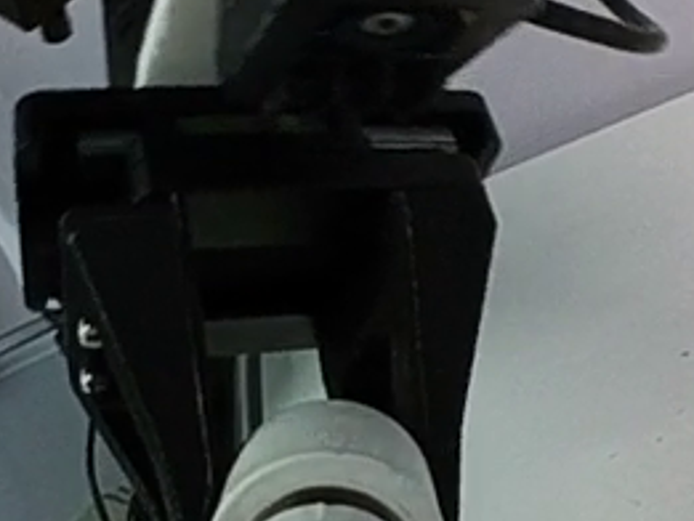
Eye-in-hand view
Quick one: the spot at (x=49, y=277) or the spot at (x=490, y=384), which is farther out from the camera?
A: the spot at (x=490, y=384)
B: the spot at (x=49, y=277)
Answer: A
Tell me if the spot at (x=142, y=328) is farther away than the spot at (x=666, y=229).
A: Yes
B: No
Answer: B
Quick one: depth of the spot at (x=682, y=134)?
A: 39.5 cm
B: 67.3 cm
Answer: B
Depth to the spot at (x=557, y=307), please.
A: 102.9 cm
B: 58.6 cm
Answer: B
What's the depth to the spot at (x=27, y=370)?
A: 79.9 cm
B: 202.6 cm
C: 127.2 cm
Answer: A
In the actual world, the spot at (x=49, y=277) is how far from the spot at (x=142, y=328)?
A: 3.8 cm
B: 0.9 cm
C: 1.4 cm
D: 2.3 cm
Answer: A
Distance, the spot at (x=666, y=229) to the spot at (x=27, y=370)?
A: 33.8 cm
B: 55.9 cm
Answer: B
